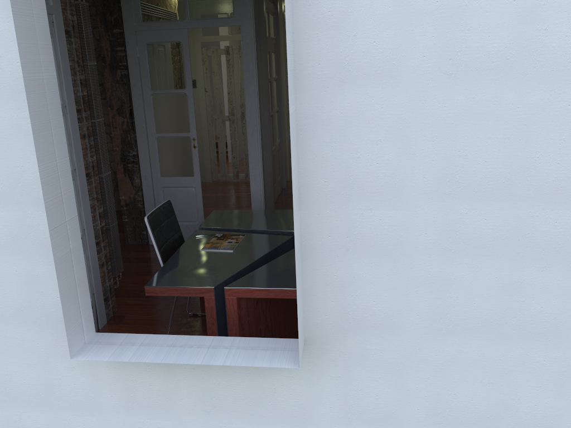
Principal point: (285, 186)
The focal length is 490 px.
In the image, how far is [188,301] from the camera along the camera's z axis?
3.70 metres

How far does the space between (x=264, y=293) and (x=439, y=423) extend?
1042 millimetres

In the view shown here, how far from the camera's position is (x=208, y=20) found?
4633mm

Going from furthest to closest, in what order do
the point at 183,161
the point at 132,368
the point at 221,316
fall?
the point at 183,161 → the point at 221,316 → the point at 132,368

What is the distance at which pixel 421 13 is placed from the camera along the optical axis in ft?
5.66

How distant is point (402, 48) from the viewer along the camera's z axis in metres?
1.76

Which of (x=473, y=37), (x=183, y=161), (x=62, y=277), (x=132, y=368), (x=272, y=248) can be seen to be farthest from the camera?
(x=183, y=161)

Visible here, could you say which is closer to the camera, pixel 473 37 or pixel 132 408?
pixel 473 37

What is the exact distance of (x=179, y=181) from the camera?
16.6ft

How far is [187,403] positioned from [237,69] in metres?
8.11

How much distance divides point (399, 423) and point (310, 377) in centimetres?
43

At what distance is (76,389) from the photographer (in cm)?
232

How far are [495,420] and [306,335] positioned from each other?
870 mm

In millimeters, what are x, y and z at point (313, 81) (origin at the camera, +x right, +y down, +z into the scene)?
(102, -389, 1830)

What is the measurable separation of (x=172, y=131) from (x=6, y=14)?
305 centimetres

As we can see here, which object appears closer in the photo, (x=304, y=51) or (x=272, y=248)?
(x=304, y=51)

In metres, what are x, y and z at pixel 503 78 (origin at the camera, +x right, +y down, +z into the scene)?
(0.77, -0.38, 1.74)

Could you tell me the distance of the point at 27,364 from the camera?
2.32 metres

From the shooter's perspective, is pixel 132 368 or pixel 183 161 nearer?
pixel 132 368

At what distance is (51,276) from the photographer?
2.18 meters

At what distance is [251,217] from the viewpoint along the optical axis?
387 cm

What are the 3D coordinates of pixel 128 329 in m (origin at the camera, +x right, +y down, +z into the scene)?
(-1.14, 1.04, 3.58)

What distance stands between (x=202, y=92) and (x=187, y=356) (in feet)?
20.0
